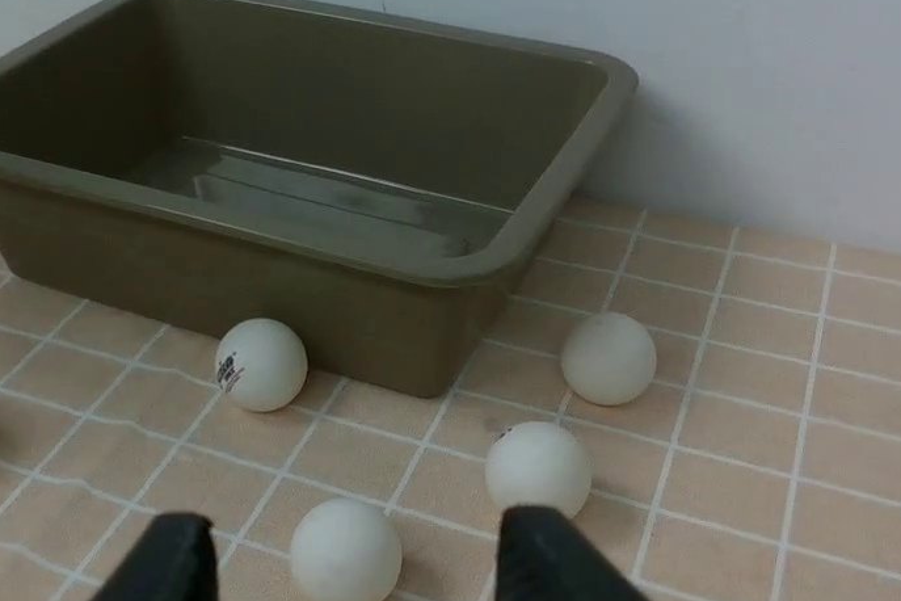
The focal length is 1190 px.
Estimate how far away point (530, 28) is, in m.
0.637
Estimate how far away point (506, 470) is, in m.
0.451
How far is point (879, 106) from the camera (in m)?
0.587
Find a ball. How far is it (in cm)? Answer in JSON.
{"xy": [346, 546], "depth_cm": 41.3}
